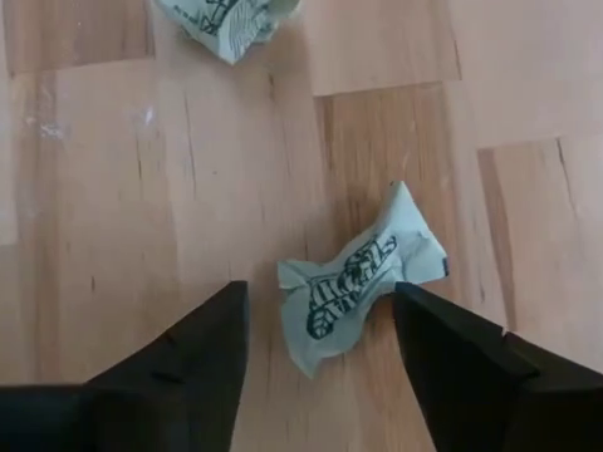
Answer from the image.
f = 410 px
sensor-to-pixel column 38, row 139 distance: 0.12 m
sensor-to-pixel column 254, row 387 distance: 0.11 m
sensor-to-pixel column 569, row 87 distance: 0.12 m
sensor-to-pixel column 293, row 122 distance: 0.12 m
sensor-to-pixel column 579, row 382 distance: 0.06 m
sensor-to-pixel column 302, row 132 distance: 0.12 m
